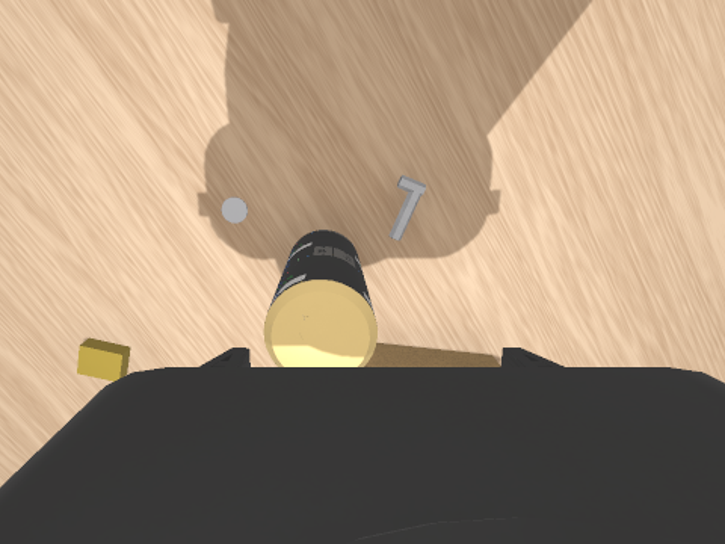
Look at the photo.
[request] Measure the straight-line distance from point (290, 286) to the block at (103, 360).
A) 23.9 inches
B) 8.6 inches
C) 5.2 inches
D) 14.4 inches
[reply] B
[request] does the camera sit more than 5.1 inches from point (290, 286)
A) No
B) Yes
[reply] B
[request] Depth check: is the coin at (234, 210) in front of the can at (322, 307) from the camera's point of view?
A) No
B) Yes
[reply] A
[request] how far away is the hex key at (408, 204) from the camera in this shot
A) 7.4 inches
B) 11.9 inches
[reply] B
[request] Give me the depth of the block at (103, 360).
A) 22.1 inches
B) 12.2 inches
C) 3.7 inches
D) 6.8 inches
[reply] B
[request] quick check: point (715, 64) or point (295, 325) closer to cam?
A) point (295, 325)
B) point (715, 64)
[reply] A
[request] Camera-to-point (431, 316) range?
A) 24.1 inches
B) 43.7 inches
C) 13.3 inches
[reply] C
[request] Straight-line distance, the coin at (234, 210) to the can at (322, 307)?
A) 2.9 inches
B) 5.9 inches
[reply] B
